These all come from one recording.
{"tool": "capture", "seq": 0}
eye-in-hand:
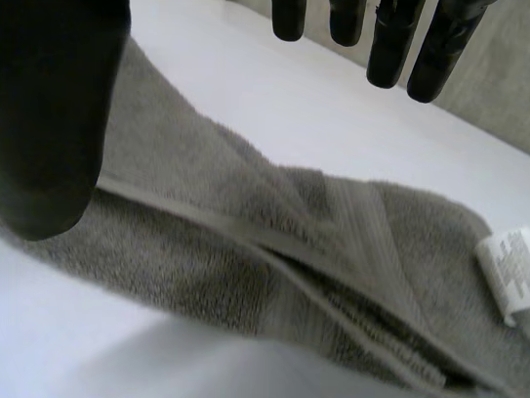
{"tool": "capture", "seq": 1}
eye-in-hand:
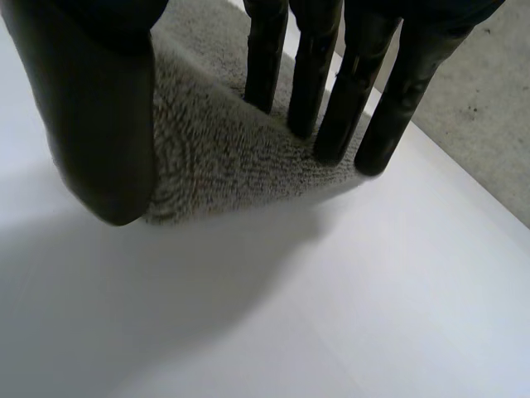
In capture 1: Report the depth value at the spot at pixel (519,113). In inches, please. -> Looks like 19.6in.
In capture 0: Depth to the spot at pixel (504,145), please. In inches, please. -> Roughly 22.0in.
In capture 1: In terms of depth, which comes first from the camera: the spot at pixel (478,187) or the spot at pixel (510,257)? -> The spot at pixel (510,257) is nearer the lens.
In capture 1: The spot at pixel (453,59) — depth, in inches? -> Estimated at 20.8in.
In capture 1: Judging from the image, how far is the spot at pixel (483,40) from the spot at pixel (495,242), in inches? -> About 12.3in apart.
